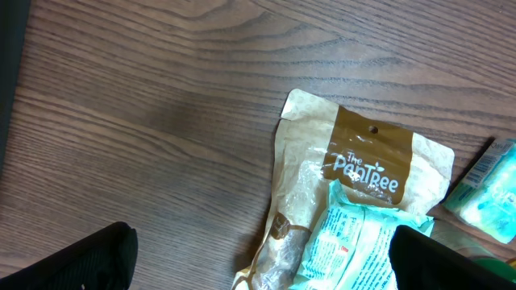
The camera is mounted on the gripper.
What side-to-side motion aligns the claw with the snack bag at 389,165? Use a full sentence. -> Measured left/right from the fingertips, the snack bag at 389,165 sits 10.6 centimeters right.
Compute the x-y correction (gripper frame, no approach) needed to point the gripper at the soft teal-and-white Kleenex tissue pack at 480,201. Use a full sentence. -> To center the soft teal-and-white Kleenex tissue pack at 480,201 on the tool axis, the gripper moves 18.2 centimeters right and 6.2 centimeters down.
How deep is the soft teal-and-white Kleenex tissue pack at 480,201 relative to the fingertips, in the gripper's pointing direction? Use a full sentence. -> Along the gripper's pointing direction, the soft teal-and-white Kleenex tissue pack at 480,201 lies ahead of the fingertips by 9.9 centimeters.
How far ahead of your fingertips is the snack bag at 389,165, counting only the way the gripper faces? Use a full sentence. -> To be level with the snack bag at 389,165, the gripper must still advance 11.0 centimeters.
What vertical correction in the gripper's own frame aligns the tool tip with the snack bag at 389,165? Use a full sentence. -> The TCP, moving up or down in the end effector's frame to center on the snack bag at 389,165, needs to go 3.4 centimeters down.
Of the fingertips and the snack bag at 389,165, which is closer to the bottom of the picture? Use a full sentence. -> The fingertips are nearer the bottom of the picture than the snack bag at 389,165.
